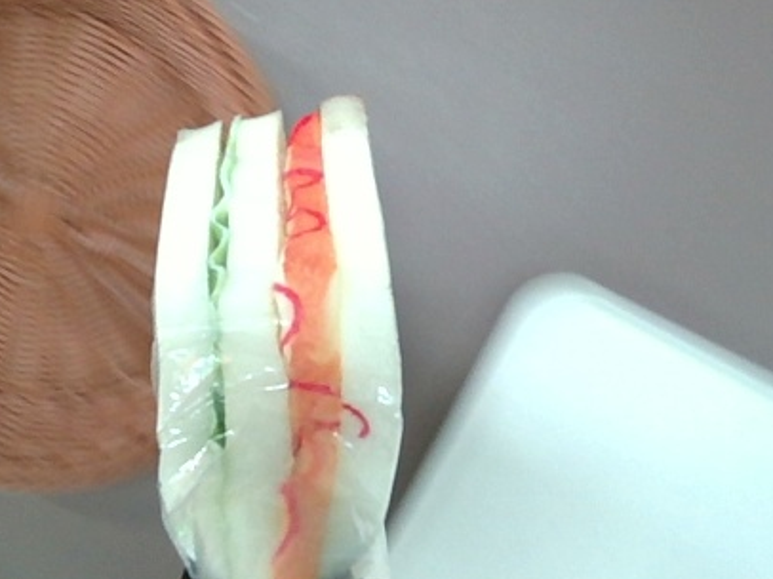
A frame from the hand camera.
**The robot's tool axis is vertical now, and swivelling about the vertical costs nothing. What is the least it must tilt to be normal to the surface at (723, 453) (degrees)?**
1

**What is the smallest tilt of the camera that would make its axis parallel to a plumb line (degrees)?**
6

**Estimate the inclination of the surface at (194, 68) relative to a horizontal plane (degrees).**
57

